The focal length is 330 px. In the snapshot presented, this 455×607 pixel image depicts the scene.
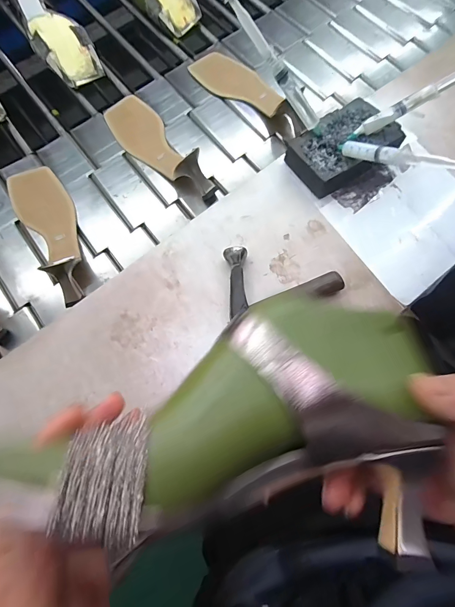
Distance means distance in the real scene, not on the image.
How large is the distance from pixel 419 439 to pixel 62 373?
1.128 feet

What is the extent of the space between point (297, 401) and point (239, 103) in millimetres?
543

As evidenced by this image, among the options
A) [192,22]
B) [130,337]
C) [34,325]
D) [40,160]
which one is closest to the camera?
[130,337]

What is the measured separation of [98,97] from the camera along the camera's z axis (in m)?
0.86

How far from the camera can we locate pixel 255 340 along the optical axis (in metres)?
0.17

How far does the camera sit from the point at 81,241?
0.47m

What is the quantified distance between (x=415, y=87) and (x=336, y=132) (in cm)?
18.1

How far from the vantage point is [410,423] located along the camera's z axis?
175 mm

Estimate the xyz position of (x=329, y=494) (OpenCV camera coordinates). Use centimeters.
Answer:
(5.7, 10.7, 18.2)

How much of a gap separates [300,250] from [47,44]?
539mm

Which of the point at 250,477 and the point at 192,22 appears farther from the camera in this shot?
the point at 192,22

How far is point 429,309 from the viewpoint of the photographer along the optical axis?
96.6 cm

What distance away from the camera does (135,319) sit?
37.9 centimetres

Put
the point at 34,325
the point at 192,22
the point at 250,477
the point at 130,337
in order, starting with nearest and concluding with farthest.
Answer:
the point at 250,477 → the point at 130,337 → the point at 34,325 → the point at 192,22

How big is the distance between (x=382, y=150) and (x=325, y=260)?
0.426 feet

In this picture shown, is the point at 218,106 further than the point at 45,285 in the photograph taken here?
Yes

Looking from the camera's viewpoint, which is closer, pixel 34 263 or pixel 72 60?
pixel 34 263

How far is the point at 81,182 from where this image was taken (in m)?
0.50

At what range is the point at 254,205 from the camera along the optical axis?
419mm

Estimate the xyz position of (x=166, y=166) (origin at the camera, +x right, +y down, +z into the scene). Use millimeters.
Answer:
(-95, -213, 506)

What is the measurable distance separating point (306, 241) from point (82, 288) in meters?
0.32

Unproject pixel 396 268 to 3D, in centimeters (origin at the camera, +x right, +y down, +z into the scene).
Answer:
(20.1, -4.2, 38.8)

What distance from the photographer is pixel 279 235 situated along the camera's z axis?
406 millimetres
